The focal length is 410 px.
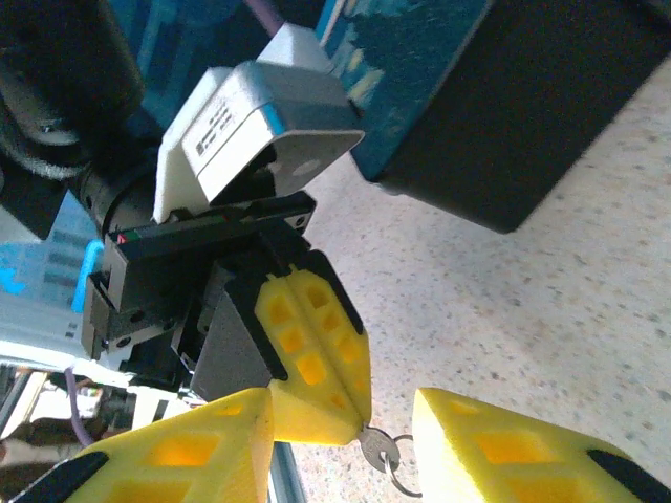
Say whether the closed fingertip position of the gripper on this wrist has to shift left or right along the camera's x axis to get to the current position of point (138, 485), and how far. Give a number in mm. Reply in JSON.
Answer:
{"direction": "left", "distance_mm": 30}

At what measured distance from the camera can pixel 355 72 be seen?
0.746 feet

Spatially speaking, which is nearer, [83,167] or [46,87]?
[46,87]

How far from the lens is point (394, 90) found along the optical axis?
18.0cm

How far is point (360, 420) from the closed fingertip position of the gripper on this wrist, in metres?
0.057

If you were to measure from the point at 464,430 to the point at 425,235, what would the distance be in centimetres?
21.3

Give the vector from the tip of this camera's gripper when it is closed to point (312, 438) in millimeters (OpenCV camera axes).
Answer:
(-10, 30, 51)

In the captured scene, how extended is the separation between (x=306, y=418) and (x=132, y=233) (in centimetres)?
8.4

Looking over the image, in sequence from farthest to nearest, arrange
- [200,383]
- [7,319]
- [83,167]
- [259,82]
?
1. [7,319]
2. [83,167]
3. [200,383]
4. [259,82]

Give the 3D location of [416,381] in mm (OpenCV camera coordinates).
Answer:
(48, 75, 244)

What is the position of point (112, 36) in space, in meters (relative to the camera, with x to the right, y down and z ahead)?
(-0.085, -0.083, 0.154)

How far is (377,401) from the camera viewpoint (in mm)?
272

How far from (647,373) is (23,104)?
0.244m

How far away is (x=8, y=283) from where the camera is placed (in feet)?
2.370

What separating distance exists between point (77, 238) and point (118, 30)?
27.11 inches

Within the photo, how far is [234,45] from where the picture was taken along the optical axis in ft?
2.260

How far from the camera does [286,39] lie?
0.136 m

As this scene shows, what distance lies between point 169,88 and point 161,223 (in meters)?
0.634

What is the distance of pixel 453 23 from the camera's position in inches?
6.01

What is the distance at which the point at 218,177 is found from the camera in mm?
119

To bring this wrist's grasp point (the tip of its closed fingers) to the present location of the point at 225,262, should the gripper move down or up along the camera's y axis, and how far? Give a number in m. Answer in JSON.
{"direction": "up", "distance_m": 0.032}

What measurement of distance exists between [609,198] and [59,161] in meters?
0.239

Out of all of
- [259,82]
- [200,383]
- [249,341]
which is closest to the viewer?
[259,82]

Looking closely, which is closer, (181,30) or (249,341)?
(249,341)

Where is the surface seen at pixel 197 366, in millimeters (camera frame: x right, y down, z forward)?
(-54, 43, 158)

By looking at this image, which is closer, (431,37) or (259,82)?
(259,82)

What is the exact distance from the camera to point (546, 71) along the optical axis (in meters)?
0.156
